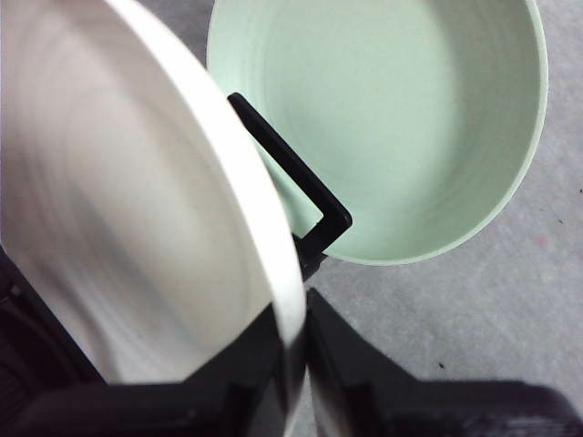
quick check: the rack prong at (299,173) or the point at (108,176) closer to cam?
the point at (108,176)
The point at (380,23) — depth? Use cm.
22.4 cm
Let me know how far beyond the point at (41,315) the point at (510,331) sits along the viewing direction. Use cm.
12.7 cm
Please determine how far apart the point at (510,331) and the rack prong at (299,173) are. Use cm.
21.7 cm
Give me the depth of the point at (190,335). Use cm.
16.3 cm
Quick check: how far is the point at (188,234) from the point at (108,176)? Use cm.
3.9 cm
The point at (380,23) is how far from the point at (46,133)? Use cm.
17.1 cm
Give me the range from the camera to the point at (188,234). Use cm.
14.3 cm
